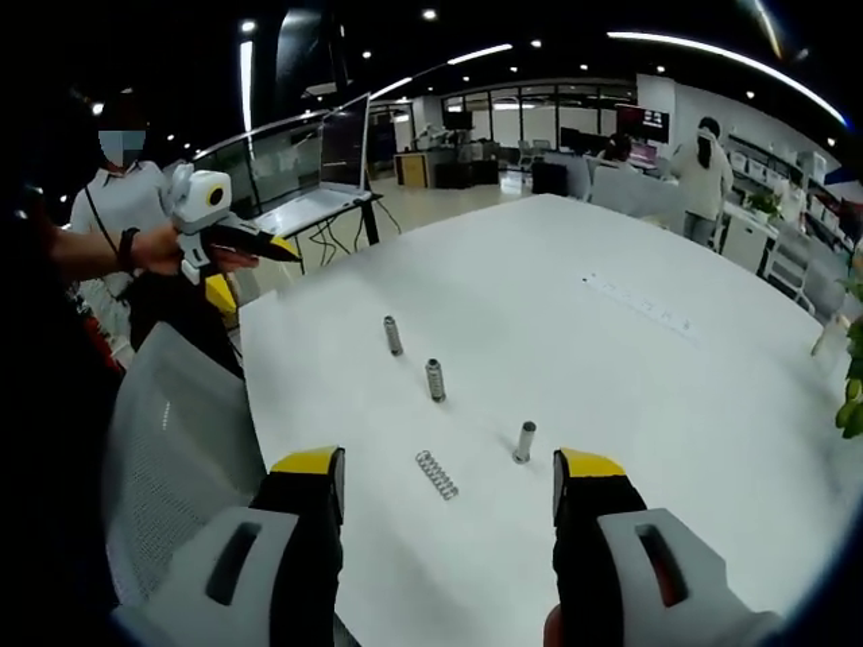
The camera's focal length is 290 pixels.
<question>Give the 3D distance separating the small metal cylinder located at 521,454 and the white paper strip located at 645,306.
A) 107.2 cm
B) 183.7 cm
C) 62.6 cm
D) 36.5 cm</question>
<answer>D</answer>
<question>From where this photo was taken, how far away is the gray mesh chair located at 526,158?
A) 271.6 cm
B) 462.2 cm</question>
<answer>B</answer>
